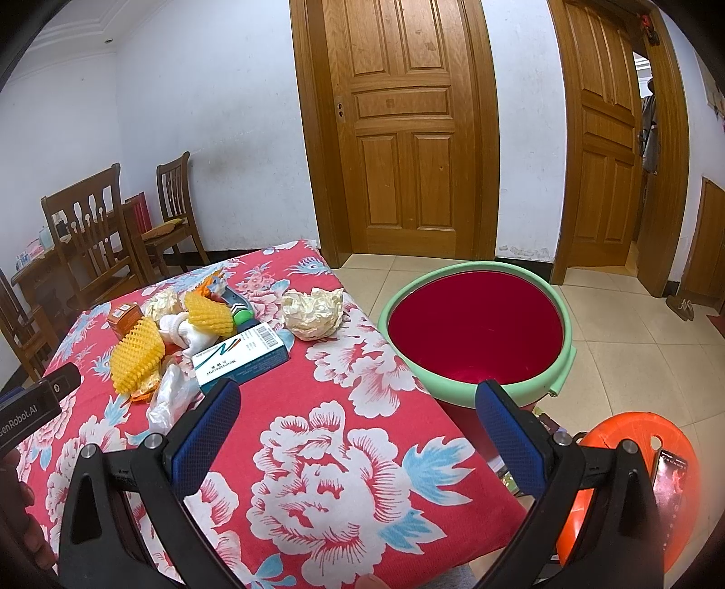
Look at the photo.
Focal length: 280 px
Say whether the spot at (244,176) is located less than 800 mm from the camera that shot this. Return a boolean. false
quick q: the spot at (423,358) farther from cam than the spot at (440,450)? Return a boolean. true
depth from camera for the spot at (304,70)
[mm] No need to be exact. 1059 mm
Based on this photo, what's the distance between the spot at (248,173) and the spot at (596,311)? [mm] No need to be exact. 2130 mm
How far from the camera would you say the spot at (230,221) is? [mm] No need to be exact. 1727 mm
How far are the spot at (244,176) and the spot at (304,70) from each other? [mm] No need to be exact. 754 mm
